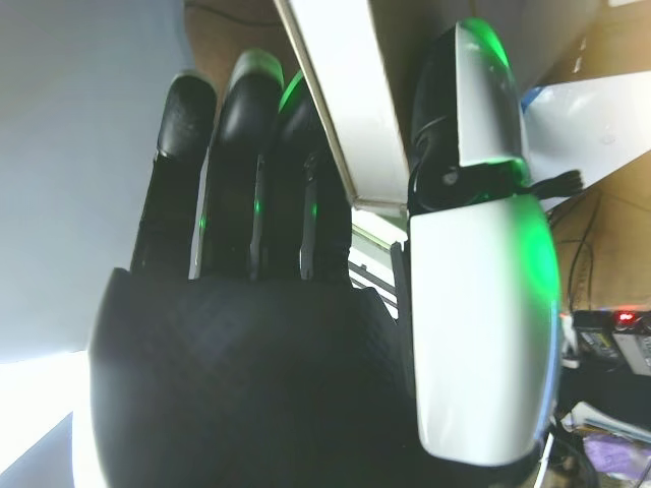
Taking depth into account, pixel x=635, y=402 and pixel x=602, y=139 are 702 millimeters apart.
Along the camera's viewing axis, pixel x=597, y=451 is 919 millimeters out.
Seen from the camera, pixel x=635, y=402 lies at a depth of 753 millimeters.
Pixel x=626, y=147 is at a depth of 373 millimeters.
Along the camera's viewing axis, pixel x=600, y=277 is 697 millimeters out.
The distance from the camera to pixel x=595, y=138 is 387 millimeters.
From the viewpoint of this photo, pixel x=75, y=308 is 295 millimeters away.
